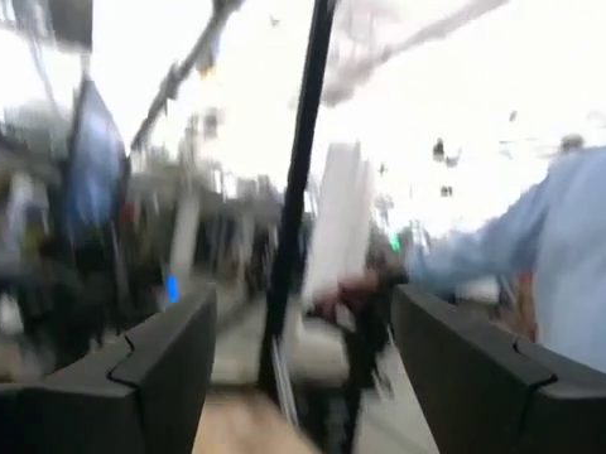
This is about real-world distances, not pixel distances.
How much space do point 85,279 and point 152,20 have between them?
3048 millimetres

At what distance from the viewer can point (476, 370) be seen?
0.240 ft

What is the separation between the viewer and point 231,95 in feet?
11.134

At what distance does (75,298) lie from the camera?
0.607 m

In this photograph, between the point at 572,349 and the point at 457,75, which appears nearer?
the point at 572,349

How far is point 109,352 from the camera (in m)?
0.065

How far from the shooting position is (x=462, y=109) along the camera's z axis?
345.3 cm

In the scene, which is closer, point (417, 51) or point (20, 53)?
point (20, 53)

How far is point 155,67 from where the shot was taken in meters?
3.102

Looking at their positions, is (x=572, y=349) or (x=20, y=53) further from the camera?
(x=20, y=53)

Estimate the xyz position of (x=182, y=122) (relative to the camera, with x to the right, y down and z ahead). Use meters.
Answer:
(-1.002, -0.861, 3.314)

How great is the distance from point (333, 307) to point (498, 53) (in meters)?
3.198

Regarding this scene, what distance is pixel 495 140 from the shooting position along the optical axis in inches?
135.08

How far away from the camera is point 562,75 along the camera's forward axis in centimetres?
315.9

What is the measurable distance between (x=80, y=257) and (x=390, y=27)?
131.39 inches

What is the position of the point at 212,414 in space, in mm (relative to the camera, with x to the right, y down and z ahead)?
(-125, 257, 548)

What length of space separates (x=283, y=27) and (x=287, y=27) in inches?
1.24

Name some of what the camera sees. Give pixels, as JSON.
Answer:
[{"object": "light-blue sleeve", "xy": [484, 250]}]
